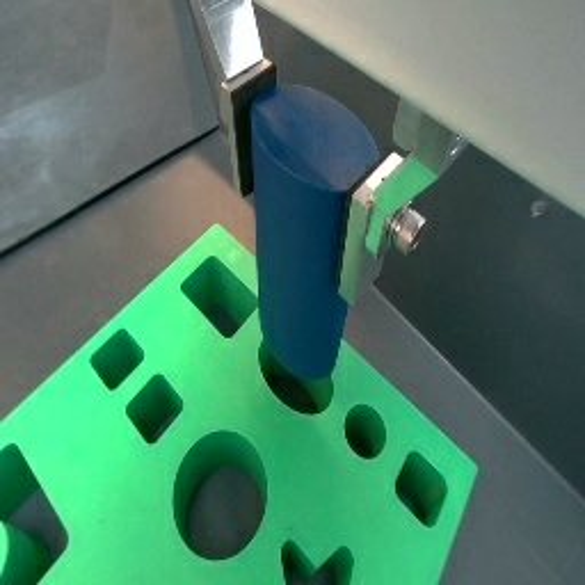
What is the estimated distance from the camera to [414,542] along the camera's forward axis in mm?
195

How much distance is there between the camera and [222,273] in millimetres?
284

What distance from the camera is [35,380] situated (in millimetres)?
272

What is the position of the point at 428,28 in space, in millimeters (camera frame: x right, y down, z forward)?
(26, -36, 65)

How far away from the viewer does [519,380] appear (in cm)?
27.3

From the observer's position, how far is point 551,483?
0.873ft

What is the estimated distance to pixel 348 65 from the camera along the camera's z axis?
11.61 inches

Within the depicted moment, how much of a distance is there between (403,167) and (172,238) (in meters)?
0.284

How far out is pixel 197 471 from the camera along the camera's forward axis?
0.763 feet

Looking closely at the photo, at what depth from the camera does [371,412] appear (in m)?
0.234

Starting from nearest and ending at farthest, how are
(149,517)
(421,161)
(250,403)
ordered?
(421,161), (149,517), (250,403)

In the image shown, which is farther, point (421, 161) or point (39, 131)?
point (39, 131)

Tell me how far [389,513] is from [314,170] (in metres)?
0.156

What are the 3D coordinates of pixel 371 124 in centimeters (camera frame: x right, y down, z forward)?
(7.2, -10.6, 29.8)

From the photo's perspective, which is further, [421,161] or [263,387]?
[263,387]

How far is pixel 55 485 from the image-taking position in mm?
194

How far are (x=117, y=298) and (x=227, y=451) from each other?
153 mm

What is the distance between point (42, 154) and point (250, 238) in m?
0.206

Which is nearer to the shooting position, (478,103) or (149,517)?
(478,103)

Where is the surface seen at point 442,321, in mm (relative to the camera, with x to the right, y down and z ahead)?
(134, 18, 304)

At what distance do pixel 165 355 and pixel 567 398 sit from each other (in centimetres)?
28.4

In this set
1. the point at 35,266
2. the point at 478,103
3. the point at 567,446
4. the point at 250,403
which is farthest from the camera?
the point at 35,266

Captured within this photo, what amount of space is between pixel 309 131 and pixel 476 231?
0.624 ft
